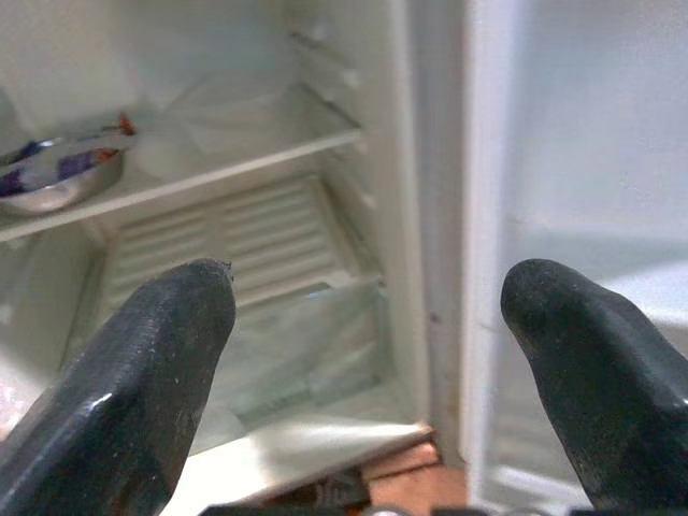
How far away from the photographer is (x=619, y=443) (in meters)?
0.066

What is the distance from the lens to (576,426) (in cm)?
7.7

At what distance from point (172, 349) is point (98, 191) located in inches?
14.90

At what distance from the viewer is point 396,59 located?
31.4cm

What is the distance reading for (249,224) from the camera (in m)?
0.594

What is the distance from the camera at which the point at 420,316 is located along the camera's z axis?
45.1 centimetres

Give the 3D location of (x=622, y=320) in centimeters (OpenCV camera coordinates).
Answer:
(4.3, 1.0, 6.8)

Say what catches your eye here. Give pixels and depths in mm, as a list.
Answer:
- ribbed white tray (238, 230): 587 mm

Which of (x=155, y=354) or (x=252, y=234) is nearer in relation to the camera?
(x=155, y=354)

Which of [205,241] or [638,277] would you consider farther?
[205,241]

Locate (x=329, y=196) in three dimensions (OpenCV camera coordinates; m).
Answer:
(-0.026, -0.088, 0.626)

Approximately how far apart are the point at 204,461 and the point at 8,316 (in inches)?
12.26

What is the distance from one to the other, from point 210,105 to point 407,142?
23.1cm

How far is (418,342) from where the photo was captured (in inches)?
19.04

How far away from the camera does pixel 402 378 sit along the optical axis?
62.1 centimetres

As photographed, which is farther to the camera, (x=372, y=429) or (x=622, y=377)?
(x=372, y=429)

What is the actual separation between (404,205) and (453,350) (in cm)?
14.3

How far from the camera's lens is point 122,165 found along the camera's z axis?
39.9 cm
